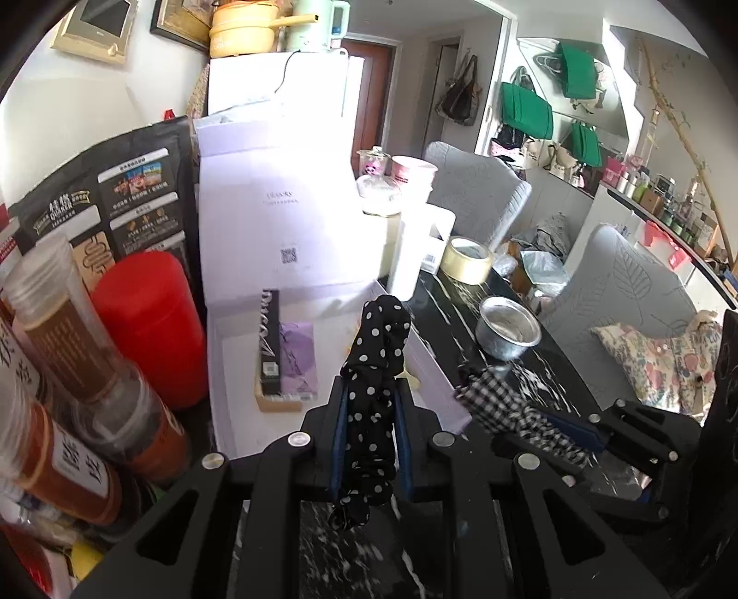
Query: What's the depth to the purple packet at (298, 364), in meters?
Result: 0.261m
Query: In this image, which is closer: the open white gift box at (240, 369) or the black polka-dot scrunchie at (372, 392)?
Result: the black polka-dot scrunchie
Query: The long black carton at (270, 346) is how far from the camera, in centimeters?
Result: 23.9cm
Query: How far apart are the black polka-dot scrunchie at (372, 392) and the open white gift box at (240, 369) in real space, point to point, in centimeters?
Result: 25.4cm
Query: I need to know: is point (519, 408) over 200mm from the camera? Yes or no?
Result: no
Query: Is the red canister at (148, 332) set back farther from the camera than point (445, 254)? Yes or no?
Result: no
